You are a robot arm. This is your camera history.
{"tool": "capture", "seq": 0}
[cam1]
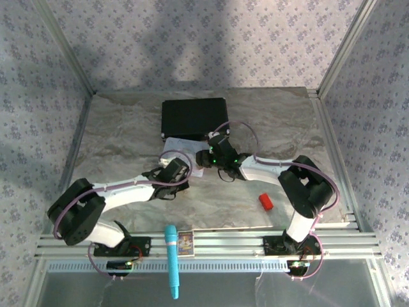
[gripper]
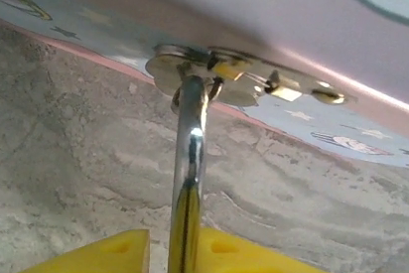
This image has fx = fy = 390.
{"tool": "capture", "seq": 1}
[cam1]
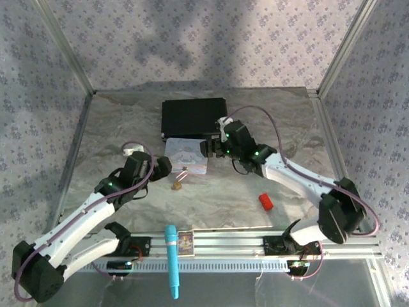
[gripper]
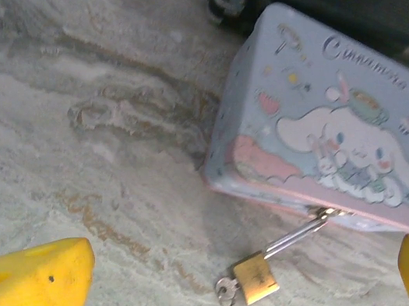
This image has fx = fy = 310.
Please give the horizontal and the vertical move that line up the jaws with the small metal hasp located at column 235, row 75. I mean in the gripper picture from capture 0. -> right: 1.0 cm, then up: 5.0 cm
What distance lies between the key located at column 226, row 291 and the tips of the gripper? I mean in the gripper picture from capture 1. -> 15.2 cm
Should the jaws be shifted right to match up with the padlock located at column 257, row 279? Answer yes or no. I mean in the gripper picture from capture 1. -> yes
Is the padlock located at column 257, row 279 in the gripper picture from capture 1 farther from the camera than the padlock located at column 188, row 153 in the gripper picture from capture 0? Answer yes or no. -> yes
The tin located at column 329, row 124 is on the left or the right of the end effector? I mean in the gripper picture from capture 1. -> right
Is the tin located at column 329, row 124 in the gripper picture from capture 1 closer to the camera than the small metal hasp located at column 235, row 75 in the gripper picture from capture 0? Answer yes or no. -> no
